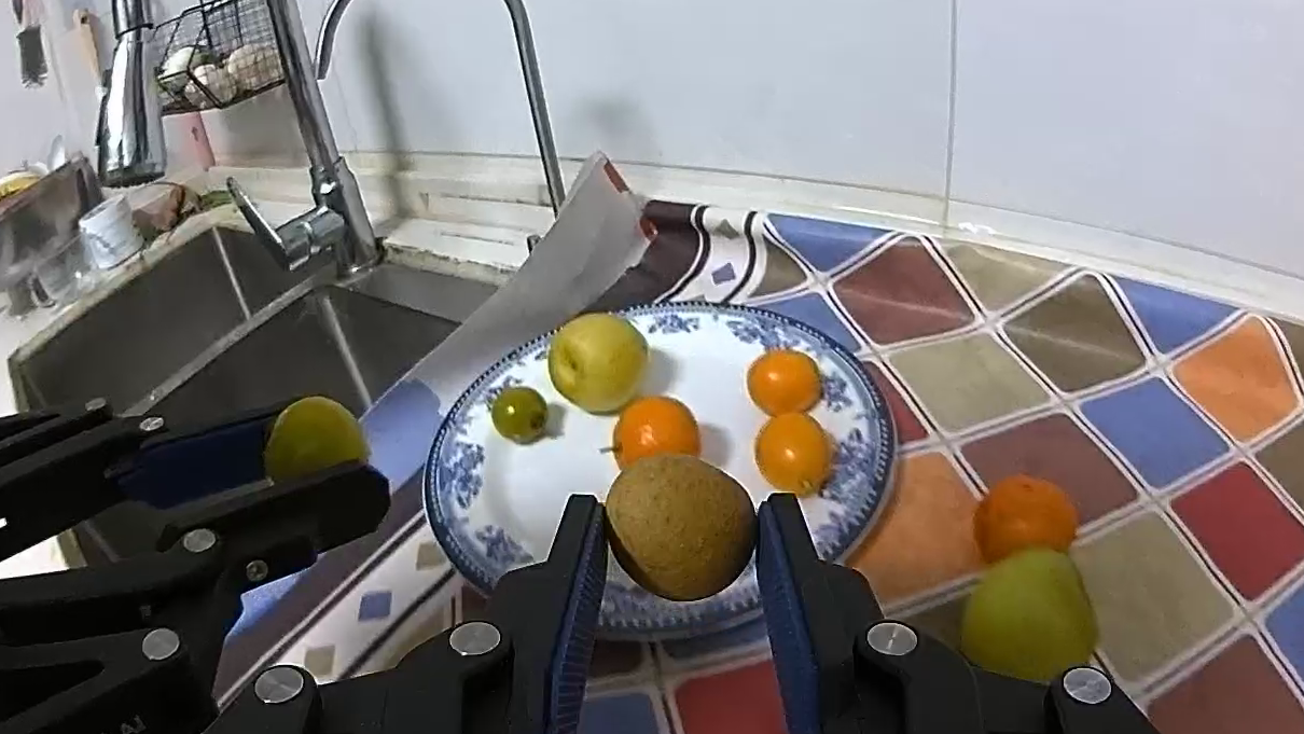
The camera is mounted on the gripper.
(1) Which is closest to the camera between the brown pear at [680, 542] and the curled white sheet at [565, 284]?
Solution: the brown pear
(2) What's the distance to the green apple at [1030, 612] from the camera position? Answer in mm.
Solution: approx. 174 millimetres
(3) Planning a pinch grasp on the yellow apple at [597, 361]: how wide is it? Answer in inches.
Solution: approx. 1.9 inches
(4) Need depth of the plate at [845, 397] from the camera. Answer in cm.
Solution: approx. 31.4 centimetres
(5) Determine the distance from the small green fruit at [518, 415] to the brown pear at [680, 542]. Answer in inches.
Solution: approx. 8.7 inches
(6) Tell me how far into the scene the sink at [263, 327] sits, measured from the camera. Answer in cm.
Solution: approx. 51.2 centimetres
